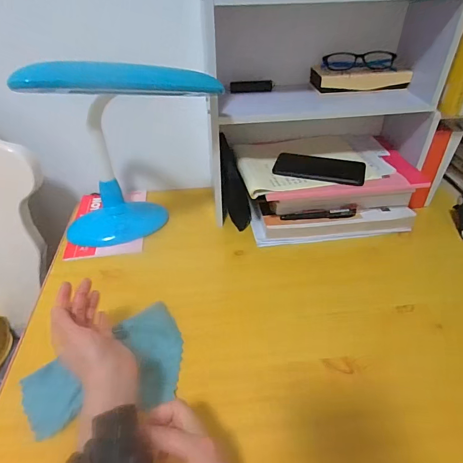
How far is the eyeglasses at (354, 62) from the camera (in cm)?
64.7
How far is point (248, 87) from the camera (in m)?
0.658
